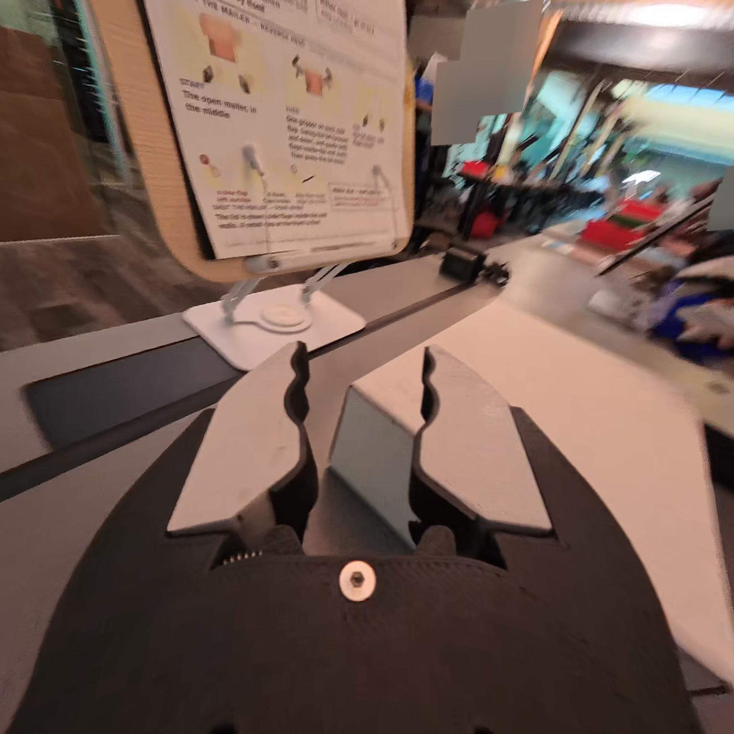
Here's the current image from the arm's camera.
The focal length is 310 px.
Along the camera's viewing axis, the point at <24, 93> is 155 centimeters out.
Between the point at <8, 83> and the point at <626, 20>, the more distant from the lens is the point at <626, 20>.
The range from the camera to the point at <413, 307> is 60 centimeters.
